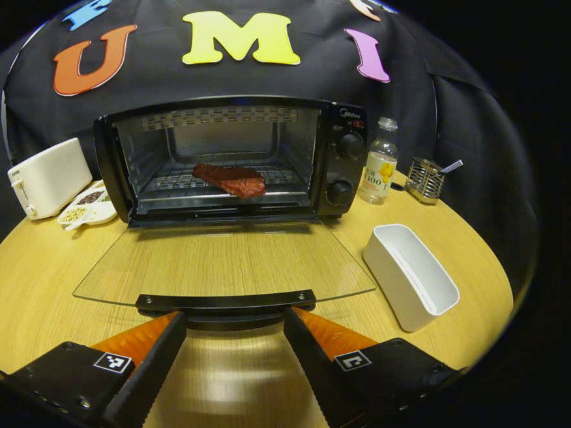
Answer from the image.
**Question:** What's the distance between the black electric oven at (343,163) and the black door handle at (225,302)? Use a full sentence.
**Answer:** The straight-line distance between the black electric oven at (343,163) and the black door handle at (225,302) is 8.6 inches.

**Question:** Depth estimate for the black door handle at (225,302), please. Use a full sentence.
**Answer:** The range from the camera to the black door handle at (225,302) is 5.4 inches.

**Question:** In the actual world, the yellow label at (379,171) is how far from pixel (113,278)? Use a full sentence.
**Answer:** The yellow label at (379,171) and pixel (113,278) are 17.6 inches apart.

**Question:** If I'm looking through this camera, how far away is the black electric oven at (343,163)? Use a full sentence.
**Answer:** Relative to the camera, the black electric oven at (343,163) sits at a depth of 9.8 inches.

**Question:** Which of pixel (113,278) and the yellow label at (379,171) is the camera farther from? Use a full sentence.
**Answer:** Between pixel (113,278) and the yellow label at (379,171), the object deeper in the scene is the yellow label at (379,171).

